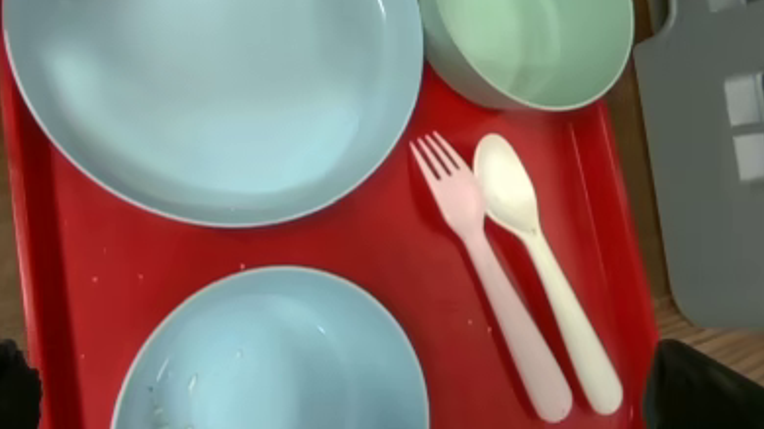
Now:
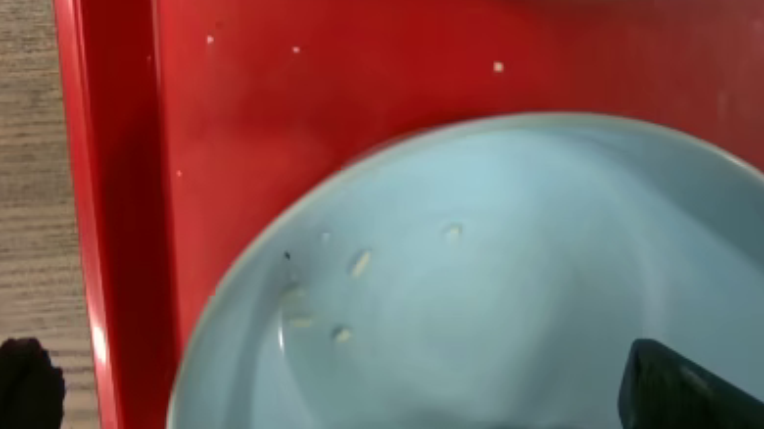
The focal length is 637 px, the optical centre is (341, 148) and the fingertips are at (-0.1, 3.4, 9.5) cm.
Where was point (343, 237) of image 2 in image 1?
[179, 370]
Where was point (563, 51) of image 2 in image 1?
[268, 253]
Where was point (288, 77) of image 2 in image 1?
[138, 289]
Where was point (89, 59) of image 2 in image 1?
[39, 296]
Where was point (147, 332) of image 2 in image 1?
out of view
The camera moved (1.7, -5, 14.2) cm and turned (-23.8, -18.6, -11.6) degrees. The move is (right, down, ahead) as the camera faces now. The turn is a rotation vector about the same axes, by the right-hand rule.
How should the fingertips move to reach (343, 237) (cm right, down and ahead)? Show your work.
In image 1: (179, 370)
Lens distortion: small
Corrected for the turn = (179, 370) rotated by (23.8, 18.6, 11.6) degrees = (381, 80)
Shift in y = 80 - 237 = -157 px
Pixels from centre = 80 - 148 = -68 px
Depth = (focal length * move down - pixels from centre * move ahead) / shift = (637 * (-5) - (-68) * 14.2) / (-157) = (-3185 - (-965.6)) / (-157) = -2219.4 / (-157) = 14.1 cm
Right of the camera = (x - centre x) * depth / focal length = (343 - 341) * 14.1 / 637 = 0.0 cm
Down from the camera = (y - centre y) * depth / focal length = (237 - 148) * 14.1 / 637 = 2.0 cm
Offset = (right, down, depth) - fingertips = (0.0, 2.0, 14.1) - (-0.1, 3.4, 9.5) = (0.1, -1.4, 4.6) cm
Between the fingers? no
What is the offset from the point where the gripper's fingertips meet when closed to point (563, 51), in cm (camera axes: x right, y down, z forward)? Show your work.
In image 1: (268, 253)
Lens distortion: small
Corrected for the turn = (268, 253) rotated by (23.8, 18.6, 11.6) degrees = (487, -13)
Shift in x = 487 - 563 = -76 px
Pixels from centre = 487 - 341 = 146 px
Depth = (focal length * move right - pixels from centre * move ahead) / shift = (637 * 1.7 - 146 * 14.2) / (-76) = (1082.9 - 2073.2) / (-76) = -990.3 / (-76) = 13.0 cm
Right of the camera = (x - centre x) * depth / focal length = (563 - 341) * 13.0 / 637 = 4.5 cm
Down from the camera = (y - centre y) * depth / focal length = (51 - 148) * 13.0 / 637 = -2.0 cm
Offset = (right, down, depth) - fingertips = (4.5, -2.0, 13.0) - (-0.1, 3.4, 9.5) = (4.6, -5.4, 3.5) cm
Between the fingers? no
